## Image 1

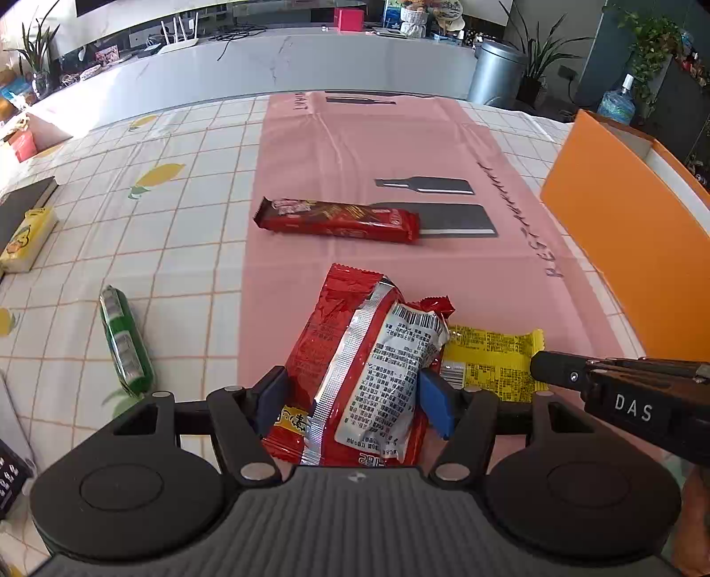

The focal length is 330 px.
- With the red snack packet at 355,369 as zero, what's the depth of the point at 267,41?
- In this image, the point at 267,41 is behind the red snack packet at 355,369 by roughly 39.0 inches.
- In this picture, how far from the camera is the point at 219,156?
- Along the camera's viewing axis, the point at 219,156 is 12.0 inches out.
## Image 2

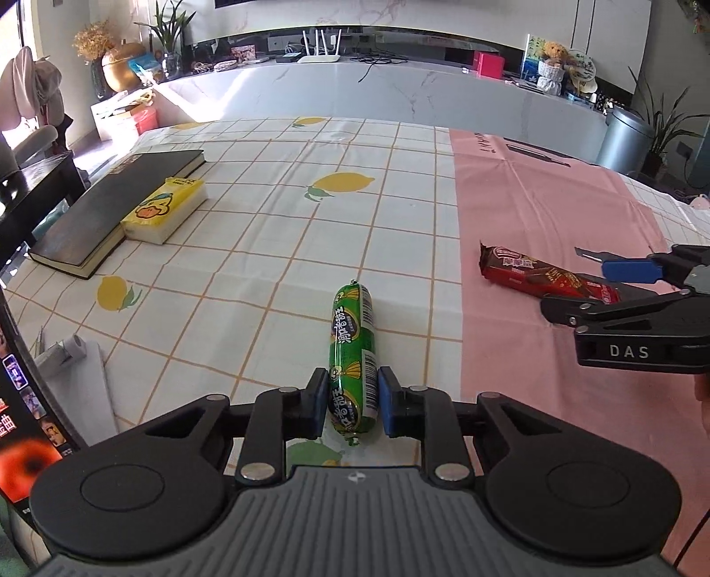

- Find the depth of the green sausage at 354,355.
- The z-distance from the camera to the green sausage at 354,355 is 5.8 inches.
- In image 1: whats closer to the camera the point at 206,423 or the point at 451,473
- Looking at the point at 206,423 and the point at 451,473, the camera sits closer to the point at 451,473.
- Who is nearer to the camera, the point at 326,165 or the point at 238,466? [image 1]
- Of the point at 238,466 and the point at 326,165, the one nearer the lens is the point at 238,466.
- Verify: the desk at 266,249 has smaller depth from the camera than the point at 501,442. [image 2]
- No.
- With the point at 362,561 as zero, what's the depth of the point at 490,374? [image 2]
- Along the optical axis, the point at 490,374 is offset behind the point at 362,561 by 5.3 inches.
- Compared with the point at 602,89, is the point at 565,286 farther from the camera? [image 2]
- No.
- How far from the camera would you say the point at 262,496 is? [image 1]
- The depth at the point at 262,496 is 2.0 inches.
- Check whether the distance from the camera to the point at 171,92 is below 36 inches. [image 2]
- No.
